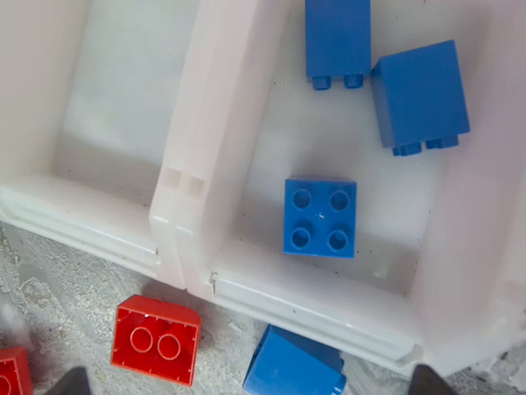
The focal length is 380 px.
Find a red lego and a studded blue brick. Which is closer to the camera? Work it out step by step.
Red lego: at (158, 329), depth ≈ 20.9 cm
Studded blue brick: at (339, 13), depth ≈ 18.8 cm
Depths: 18.8 < 20.9
Closer: studded blue brick
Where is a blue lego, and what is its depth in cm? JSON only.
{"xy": [294, 373], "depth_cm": 18.4}
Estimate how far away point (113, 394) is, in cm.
23.7
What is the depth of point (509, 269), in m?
0.12
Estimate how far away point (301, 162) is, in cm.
21.0
